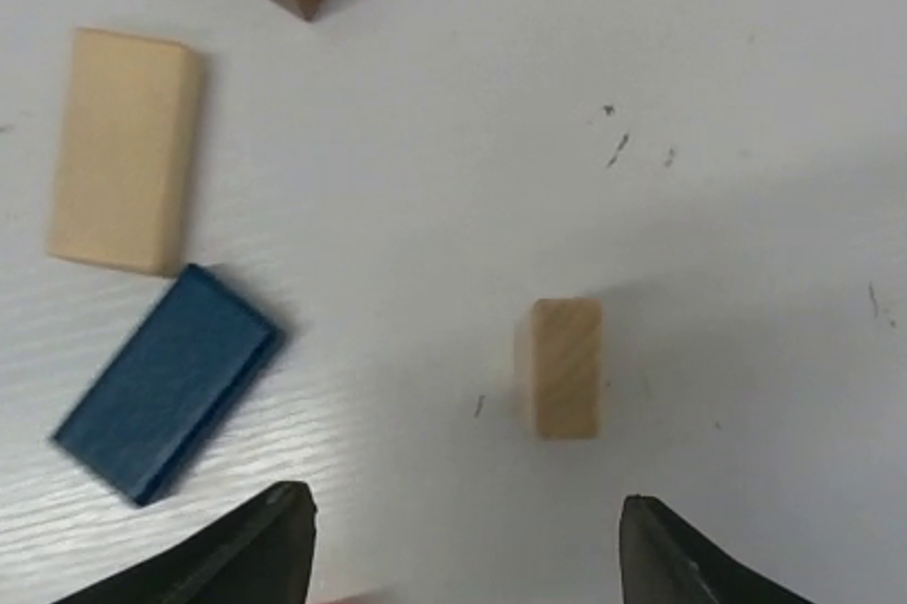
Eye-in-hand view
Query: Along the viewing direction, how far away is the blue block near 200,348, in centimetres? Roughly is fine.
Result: 22 centimeters
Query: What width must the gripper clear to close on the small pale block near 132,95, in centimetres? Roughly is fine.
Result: 3 centimeters
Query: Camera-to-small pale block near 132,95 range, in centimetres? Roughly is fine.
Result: 22 centimeters
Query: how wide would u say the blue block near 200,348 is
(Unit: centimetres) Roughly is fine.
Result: 3 centimeters
